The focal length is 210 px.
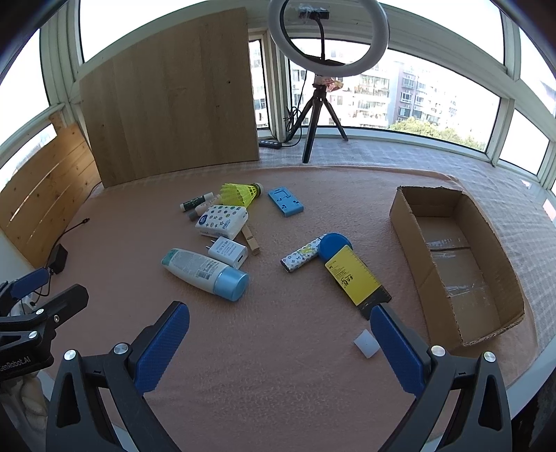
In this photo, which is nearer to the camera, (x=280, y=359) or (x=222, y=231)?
(x=280, y=359)

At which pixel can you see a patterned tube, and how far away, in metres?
(301, 259), 0.292 metres

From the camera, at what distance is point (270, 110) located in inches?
20.18

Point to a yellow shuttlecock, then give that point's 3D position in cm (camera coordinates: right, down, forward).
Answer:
(242, 193), at (-6.0, -7.8, 34.1)

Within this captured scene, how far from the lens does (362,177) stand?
1.396 feet

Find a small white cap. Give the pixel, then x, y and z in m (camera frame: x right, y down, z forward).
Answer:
(367, 342), at (0.098, 0.113, 0.206)

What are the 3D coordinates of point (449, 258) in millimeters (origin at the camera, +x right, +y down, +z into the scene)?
(282, 28, 272)

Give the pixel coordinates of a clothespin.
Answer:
(251, 240)

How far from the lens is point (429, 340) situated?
0.661ft

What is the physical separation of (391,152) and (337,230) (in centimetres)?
37.3

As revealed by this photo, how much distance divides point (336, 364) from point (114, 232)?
501 millimetres

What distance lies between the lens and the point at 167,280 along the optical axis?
0.965 ft

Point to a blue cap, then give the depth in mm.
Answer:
(231, 284), 254 mm

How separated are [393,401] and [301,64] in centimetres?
61.0

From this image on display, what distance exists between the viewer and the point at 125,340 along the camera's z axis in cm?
22.9

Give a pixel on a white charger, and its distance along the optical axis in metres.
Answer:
(228,252), 0.293 metres

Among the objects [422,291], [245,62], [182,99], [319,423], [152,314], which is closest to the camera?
[319,423]

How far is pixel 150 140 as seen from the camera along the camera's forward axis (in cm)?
45.6

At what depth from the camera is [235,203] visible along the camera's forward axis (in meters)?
0.352

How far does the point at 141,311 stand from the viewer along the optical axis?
0.261 meters

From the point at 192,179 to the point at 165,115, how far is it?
0.192m

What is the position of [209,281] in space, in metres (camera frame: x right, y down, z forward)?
(-0.088, 0.051, 0.258)

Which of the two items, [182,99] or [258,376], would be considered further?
[182,99]
